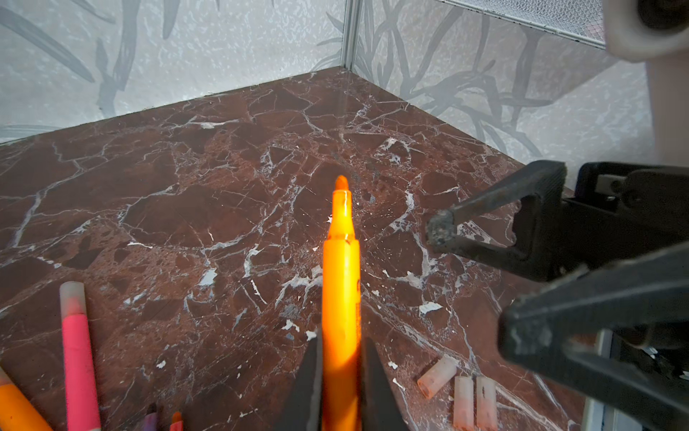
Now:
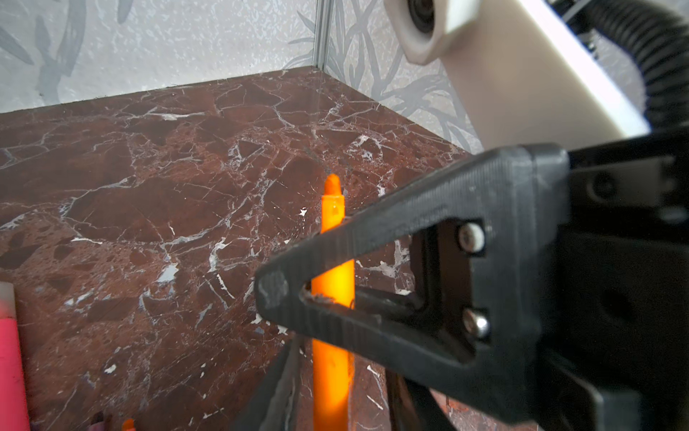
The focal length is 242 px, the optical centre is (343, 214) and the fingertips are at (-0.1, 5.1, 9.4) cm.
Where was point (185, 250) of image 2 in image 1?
[222, 255]
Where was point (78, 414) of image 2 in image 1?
[136, 403]
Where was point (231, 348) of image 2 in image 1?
[264, 352]
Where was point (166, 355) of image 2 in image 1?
[207, 355]
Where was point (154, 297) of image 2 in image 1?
[196, 299]
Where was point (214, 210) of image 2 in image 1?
[247, 217]
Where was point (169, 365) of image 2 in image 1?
[210, 365]
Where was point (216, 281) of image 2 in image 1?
[250, 286]
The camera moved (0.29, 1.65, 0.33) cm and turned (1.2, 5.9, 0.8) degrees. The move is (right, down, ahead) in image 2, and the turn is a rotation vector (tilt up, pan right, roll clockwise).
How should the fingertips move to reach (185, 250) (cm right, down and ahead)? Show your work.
In image 1: (222, 255)
Lens distortion: small
Without the rotation = (222, 255) rotated by (-1.2, -5.9, -0.8) degrees = (189, 265)
Shift in y = 265 - 250 = 15 px
Pixels from centre = 265 - 214 = 51 px
Depth = (focal length * move down - pixels from centre * move ahead) / shift = (242 * 1.65 - 51 * 0.33) / 15 = (399.3 - 16.83) / 15 = 382.47 / 15 = 25.5 cm
Right of the camera: about -16.7 cm
Down from the camera: about 3.6 cm
From the fingertips = (right, down, depth) - fingertips = (-16.7, 3.6, 25.5) - (-0.1, 5.1, 9.4) = (-16.6, -1.5, 16.1) cm
Between the fingers? no
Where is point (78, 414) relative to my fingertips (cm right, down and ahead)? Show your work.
In image 1: (136, 403)
Lens distortion: small
Without the rotation = (136, 403) rotated by (-1.2, -5.9, -0.8) degrees = (87, 435)
Shift in y = 435 - 414 = 21 px
Pixels from centre = 435 - 214 = 221 px
Depth = (focal length * move down - pixels from centre * move ahead) / shift = (242 * 1.65 - 221 * 0.33) / 21 = (399.3 - 72.93) / 21 = 326.37 / 21 = 15.5 cm
Right of the camera: about -17.0 cm
Down from the camera: about 12.0 cm
From the fingertips = (right, down, depth) - fingertips = (-17.0, 12.0, 15.5) - (-0.1, 5.1, 9.4) = (-16.9, 6.9, 6.1) cm
Between the fingers? no
